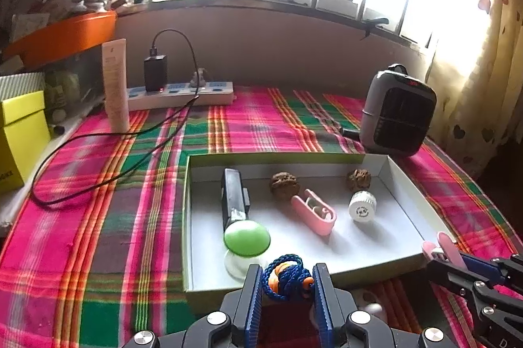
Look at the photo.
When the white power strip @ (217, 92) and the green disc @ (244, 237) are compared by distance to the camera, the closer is the green disc.
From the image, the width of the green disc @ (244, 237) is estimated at 3.3 cm.
